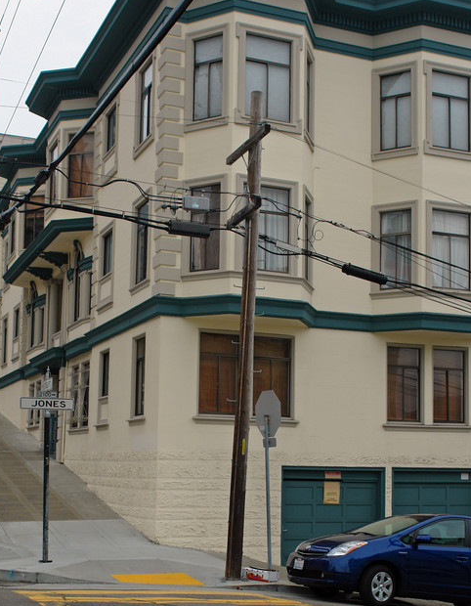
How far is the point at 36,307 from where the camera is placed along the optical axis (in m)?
36.6

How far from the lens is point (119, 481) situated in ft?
75.1

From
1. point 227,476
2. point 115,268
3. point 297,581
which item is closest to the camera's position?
point 297,581

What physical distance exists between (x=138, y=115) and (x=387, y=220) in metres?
6.58

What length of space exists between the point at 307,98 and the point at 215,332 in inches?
238

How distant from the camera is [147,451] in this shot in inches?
835

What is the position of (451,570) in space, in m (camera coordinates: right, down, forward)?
(3.28, 4.05, 14.91)

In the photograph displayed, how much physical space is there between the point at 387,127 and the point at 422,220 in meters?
2.57

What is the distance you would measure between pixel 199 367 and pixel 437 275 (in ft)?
20.2

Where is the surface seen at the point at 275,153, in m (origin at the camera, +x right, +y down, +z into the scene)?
(0.88, -3.31, 21.61)

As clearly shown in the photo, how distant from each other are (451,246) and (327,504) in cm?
679

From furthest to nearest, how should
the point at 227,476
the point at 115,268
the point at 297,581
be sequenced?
the point at 115,268 > the point at 227,476 > the point at 297,581

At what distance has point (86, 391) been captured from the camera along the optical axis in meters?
27.6

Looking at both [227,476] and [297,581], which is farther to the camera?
[227,476]

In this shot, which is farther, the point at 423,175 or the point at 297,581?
the point at 423,175

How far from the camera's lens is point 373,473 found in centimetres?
2268

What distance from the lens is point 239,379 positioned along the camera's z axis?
648 inches

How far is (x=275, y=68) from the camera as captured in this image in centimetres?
2189

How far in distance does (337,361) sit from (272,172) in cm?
462

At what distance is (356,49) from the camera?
23.7m

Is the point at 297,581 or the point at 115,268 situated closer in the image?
the point at 297,581

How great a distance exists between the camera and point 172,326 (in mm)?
21020

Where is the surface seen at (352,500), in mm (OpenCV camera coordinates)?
(2667, 4515, 22420)
